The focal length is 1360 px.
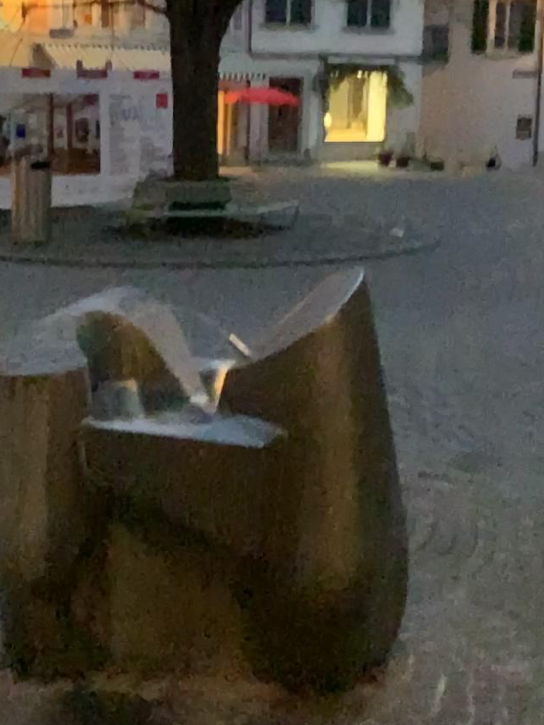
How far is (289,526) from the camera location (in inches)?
145

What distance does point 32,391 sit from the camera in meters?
3.79

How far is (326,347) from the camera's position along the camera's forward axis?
12.2 feet

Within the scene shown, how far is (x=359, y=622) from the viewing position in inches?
147

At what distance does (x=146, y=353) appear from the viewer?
13.7ft

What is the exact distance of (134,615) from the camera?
3864 mm

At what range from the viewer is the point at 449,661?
13.9ft

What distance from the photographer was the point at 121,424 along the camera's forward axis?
373cm

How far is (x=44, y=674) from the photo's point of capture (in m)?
3.88
